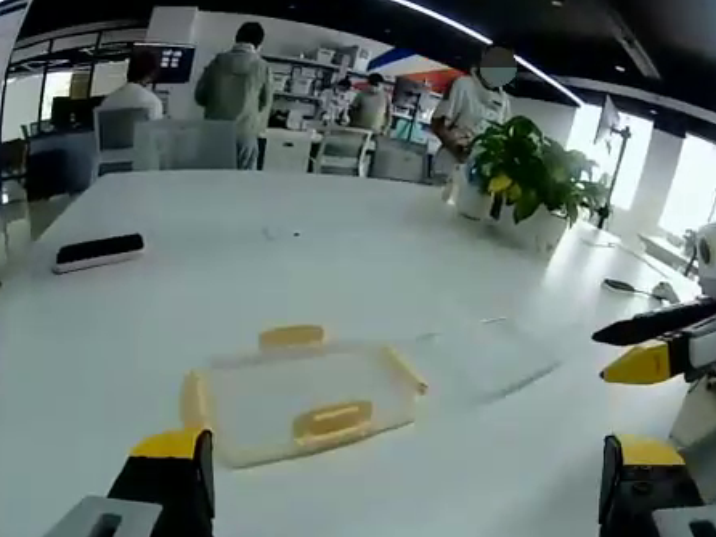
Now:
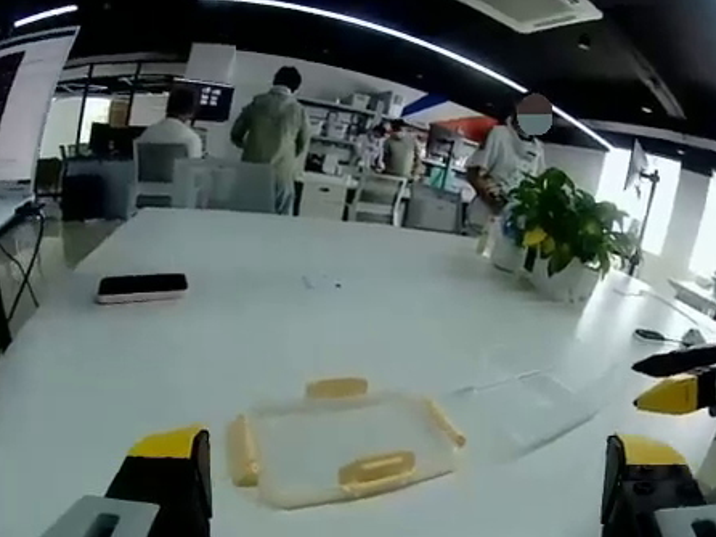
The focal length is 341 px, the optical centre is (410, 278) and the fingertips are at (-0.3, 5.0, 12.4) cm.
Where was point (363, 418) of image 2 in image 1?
[319, 367]
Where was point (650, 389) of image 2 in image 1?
[619, 359]
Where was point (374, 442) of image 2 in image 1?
[331, 394]
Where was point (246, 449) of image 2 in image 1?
[198, 405]
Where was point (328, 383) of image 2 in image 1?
[281, 331]
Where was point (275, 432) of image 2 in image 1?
[227, 385]
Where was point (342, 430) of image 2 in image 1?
[296, 379]
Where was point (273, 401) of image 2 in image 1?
[226, 353]
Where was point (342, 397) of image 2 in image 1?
[297, 345]
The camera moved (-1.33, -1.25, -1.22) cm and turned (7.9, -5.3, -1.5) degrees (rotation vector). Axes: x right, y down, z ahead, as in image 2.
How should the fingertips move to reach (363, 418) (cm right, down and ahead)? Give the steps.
In image 1: (319, 367)
Lens distortion: too large to triangulate
Estimated depth ≈ 29.9 cm
Right of the camera ≈ -4.4 cm
Down from the camera ≈ 13.2 cm
Offset = (right, down, depth) - fingertips = (-4.4, 13.2, 29.9) - (-0.3, 5.0, 12.4) = (-4.1, 8.2, 17.5) cm
Between the fingers? no
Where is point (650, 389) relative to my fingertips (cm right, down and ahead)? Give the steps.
In image 1: (619, 359)
Lens distortion: too large to triangulate
Estimated depth ≈ 19.3 cm
Right of the camera ≈ 17.6 cm
Down from the camera ≈ 8.1 cm
Offset = (right, down, depth) - fingertips = (17.6, 8.1, 19.3) - (-0.3, 5.0, 12.4) = (17.9, 3.1, 6.9) cm
Between the fingers? no
